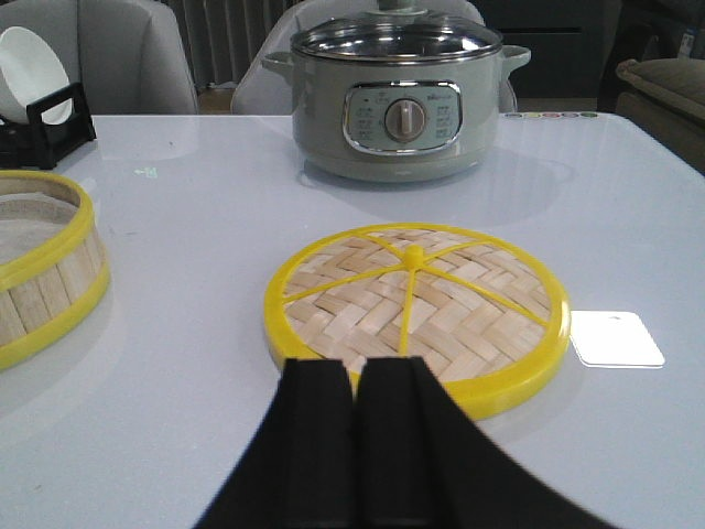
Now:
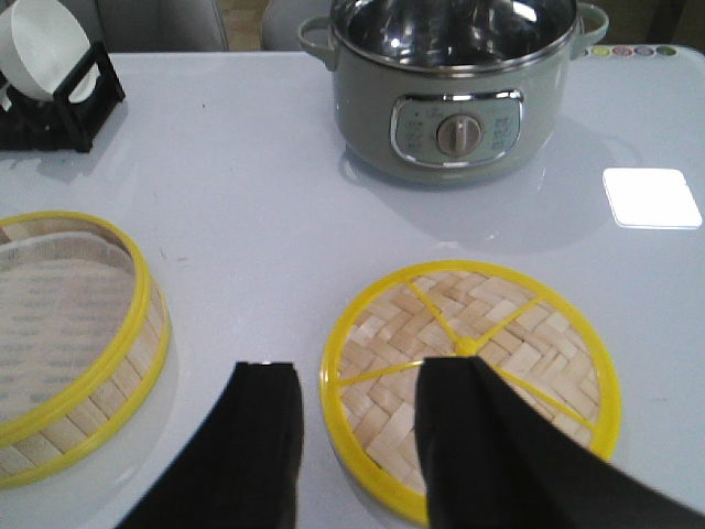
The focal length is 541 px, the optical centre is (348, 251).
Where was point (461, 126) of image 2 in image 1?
[406, 110]
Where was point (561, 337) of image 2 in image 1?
[507, 263]
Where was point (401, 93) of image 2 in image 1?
[351, 83]
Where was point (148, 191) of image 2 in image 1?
[106, 193]
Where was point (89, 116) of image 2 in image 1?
[58, 144]
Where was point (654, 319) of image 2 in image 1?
[600, 267]
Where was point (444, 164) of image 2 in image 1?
[394, 152]
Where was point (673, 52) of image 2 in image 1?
[595, 115]
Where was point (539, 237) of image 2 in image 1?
[485, 218]
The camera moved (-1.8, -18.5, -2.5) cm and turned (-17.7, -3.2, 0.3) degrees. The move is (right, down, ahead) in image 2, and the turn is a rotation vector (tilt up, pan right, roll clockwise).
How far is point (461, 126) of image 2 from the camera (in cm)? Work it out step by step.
In image 1: (406, 110)
Lens distortion: small
Without the rotation = (406, 110) rotated by (17.7, 3.2, -0.3) degrees = (446, -94)
Parallax in y = -94 - 126 = -220 px
Pixels from centre = -94 - 251 = -345 px
Depth = (focal length × move down - pixels from centre × move ahead) / parallax = (541 × (-18.5) - (-345) × (-2.5)) / (-220) = (-10008.5 - 862.5) / (-220) = -10871 / (-220) = 49.4 cm
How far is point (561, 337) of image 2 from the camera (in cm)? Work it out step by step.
In image 1: (507, 263)
Lens distortion: small
Without the rotation = (507, 263) rotated by (17.7, 3.2, -0.3) degrees = (548, 89)
Parallax in y = 89 - 337 = -248 px
Pixels from centre = 89 - 251 = -162 px
Depth = (focal length × move down - pixels from centre × move ahead) / parallax = (541 × (-18.5) - (-162) × (-2.5)) / (-248) = (-10008.5 - 405) / (-248) = -10413.5 / (-248) = 42.0 cm
